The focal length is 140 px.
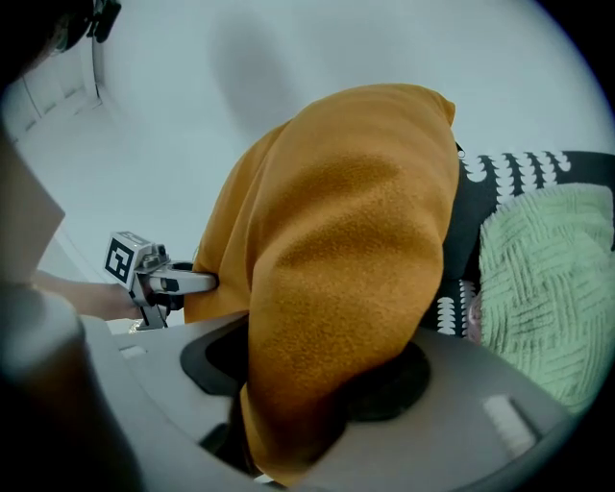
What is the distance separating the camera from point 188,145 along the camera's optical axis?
535 mm

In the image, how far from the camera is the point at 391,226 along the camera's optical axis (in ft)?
0.183

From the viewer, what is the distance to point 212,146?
0.566m

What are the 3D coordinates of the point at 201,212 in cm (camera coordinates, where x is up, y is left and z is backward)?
(23.3, 74.7, -92.4)

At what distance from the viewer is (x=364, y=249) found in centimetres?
6.0

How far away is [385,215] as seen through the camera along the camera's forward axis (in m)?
0.056

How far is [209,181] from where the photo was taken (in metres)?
0.707

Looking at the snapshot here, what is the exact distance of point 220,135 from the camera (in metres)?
0.541

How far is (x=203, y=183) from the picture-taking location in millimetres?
719

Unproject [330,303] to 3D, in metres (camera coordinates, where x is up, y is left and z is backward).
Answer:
(-0.023, -0.011, -0.054)

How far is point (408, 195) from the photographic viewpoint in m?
0.056

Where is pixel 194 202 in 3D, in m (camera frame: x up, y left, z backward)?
(0.296, 0.758, -0.853)
